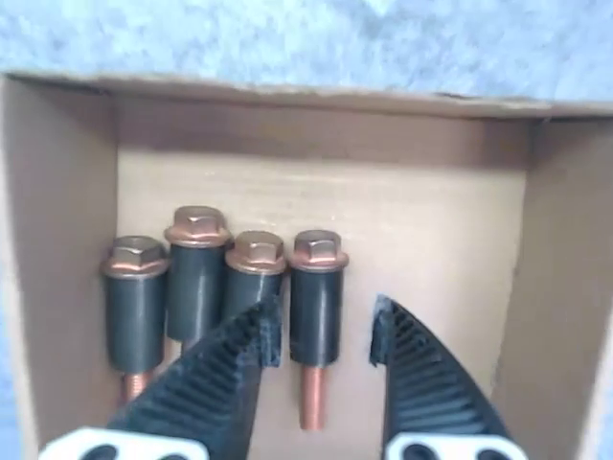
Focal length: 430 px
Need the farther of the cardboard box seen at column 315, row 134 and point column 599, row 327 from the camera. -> the cardboard box seen at column 315, row 134
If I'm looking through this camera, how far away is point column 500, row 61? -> 5.6 in
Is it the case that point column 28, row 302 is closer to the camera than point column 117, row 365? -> yes
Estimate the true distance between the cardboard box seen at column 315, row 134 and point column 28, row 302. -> 3.7 in
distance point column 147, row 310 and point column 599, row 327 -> 5.3 in
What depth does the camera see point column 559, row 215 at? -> 5.4 in
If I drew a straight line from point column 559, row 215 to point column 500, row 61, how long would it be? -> 2.1 in
